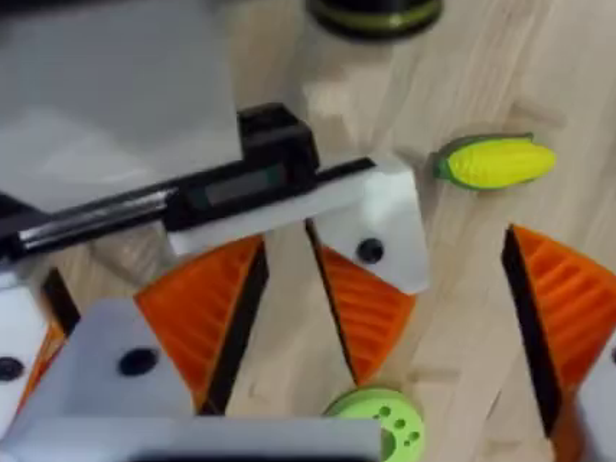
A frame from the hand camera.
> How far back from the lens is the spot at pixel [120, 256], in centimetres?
In this image, the depth of the spot at pixel [120, 256] is roughly 37.4 centimetres.
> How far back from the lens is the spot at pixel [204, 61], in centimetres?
In this image, the depth of the spot at pixel [204, 61] is roughly 10.5 centimetres.
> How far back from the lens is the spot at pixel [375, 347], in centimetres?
In this image, the depth of the spot at pixel [375, 347] is roughly 22.8 centimetres.
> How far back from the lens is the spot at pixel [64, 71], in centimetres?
In this image, the depth of the spot at pixel [64, 71] is roughly 9.2 centimetres.
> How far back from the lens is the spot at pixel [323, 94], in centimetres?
In this image, the depth of the spot at pixel [323, 94] is roughly 35.0 centimetres.
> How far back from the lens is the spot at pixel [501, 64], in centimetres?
In this image, the depth of the spot at pixel [501, 64] is roughly 35.4 centimetres.
